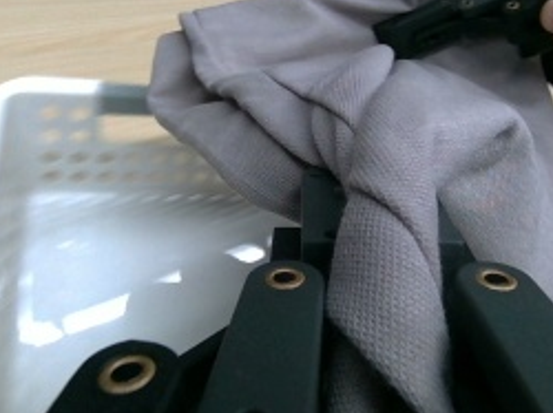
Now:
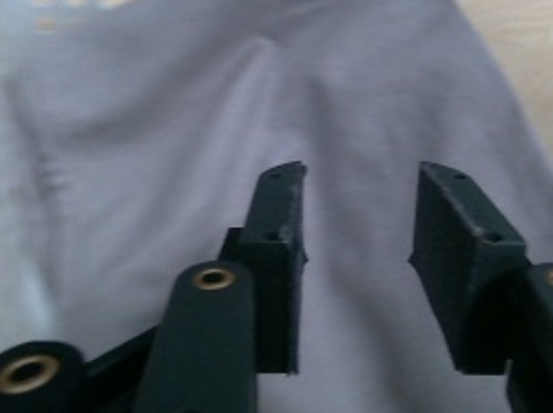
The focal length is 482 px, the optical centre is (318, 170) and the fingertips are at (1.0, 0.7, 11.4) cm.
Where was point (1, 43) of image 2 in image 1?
[13, 170]
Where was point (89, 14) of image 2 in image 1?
[92, 149]
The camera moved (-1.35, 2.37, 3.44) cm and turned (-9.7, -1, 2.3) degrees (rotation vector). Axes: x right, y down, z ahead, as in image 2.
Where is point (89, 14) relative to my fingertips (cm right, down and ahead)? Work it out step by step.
Match in image 1: (92, 149)
Lens distortion: small
Corrected for the turn = (92, 149) rotated by (9.7, 1, -2.3) degrees = (95, 76)
Parallax in y = 76 − 14 = 62 px
Pixels from centre = 76 − 170 = -94 px
Depth = (focal length × move down − pixels from centre × move ahead) ÷ parallax = (482 × 2.37 − (-94) × 3.44) ÷ 62 = (1142.34 − (-323.36)) ÷ 62 = 1465.7 ÷ 62 = 23.6 cm
Right of the camera ≈ -11.3 cm
Down from the camera ≈ -7.7 cm
From the fingertips = (right, down, depth) − fingertips = (-11.3, -7.7, 23.6) − (1.0, 0.7, 11.4) = (-12.3, -8.4, 12.2) cm
Between the fingers? no
